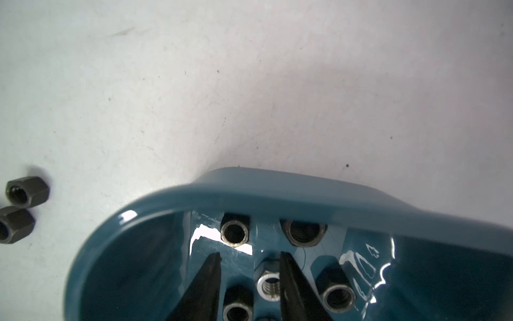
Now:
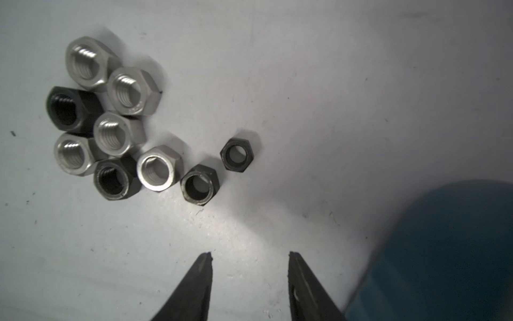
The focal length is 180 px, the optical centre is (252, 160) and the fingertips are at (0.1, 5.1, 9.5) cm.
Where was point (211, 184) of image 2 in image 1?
out of view
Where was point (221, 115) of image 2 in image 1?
[9, 159]
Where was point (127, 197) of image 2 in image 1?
out of view
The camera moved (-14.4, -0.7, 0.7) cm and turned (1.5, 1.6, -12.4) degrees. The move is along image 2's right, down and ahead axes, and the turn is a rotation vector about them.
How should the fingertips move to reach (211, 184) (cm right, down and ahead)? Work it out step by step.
Same point in image 1: out of view, so can't triangulate
Estimated depth ≈ 10.6 cm
Right of the camera = (x - centre x) · depth / focal length = (211 - 252) · 10.6 / 180 = -2.4 cm
Down from the camera = (y - centre y) · depth / focal length = (184 - 160) · 10.6 / 180 = 1.4 cm
Offset = (right, down, depth) - fingertips = (-2.4, 1.4, 10.6) - (0.1, 5.1, 9.5) = (-2.5, -3.7, 1.1) cm
Would the fingertips close on that exact spot? no
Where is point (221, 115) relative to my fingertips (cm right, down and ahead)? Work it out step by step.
Same point in image 1: (9, 159)
Lens distortion: small
Corrected for the turn = (9, 159) rotated by (-1.5, -1.6, 12.4) degrees = (1, 109)
Parallax in x = 1 - 221 = -220 px
Pixels from centre = 1 - 252 = -251 px
Depth = (focal length · move right - pixels from centre · move ahead) / parallax = (180 · (-14.4) - (-251) · 0.7) / (-220) = (-2592 - (-175.7)) / (-220) = -2416.3 / (-220) = 11.0 cm
Right of the camera ≈ -1.9 cm
Down from the camera ≈ -2.6 cm
Offset = (right, down, depth) - fingertips = (-1.9, -2.6, 11.0) - (0.1, 5.1, 9.5) = (-2.0, -7.7, 1.5) cm
Would the fingertips close on that exact spot? no
